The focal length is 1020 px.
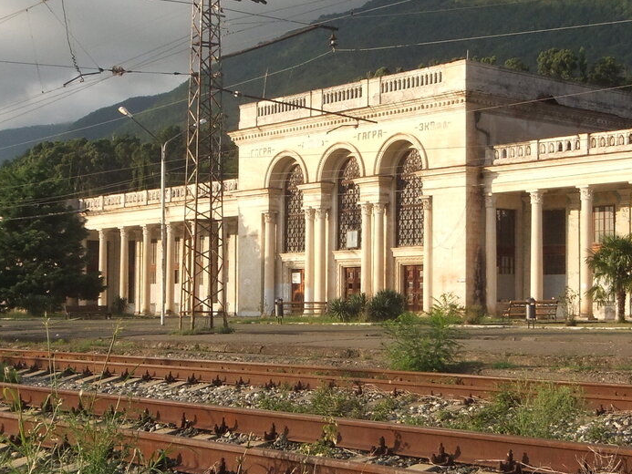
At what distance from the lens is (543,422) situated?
9.45m

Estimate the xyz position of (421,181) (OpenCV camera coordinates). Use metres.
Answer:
(4.17, -2.18, 40.12)

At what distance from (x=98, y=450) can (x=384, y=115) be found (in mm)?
34523

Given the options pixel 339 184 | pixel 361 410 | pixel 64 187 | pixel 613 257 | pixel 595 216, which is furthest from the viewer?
pixel 64 187

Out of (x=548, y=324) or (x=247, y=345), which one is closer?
(x=247, y=345)

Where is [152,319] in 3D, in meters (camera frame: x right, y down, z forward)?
(-7.36, 3.74, 47.13)

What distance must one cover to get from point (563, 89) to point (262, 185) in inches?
570

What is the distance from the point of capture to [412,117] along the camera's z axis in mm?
39807

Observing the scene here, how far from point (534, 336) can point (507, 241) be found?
578 inches

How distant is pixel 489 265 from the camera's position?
38457 millimetres

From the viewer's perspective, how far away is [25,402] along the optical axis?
12.7 m

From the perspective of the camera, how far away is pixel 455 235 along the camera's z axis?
38.7m

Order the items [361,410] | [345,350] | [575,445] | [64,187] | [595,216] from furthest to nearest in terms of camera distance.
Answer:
[64,187]
[595,216]
[345,350]
[361,410]
[575,445]

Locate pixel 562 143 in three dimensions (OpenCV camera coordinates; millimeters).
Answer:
(8820, -3353, 36095)

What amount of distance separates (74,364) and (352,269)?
25.7 meters

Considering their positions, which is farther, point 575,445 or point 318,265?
point 318,265

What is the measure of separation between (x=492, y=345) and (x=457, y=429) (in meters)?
14.7

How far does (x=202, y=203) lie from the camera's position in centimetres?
5131

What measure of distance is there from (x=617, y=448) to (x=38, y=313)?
47207 mm

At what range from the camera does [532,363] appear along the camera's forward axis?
61.6ft

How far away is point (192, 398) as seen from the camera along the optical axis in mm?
14862

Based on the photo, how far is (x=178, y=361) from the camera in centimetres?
1953

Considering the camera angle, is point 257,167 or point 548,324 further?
point 257,167
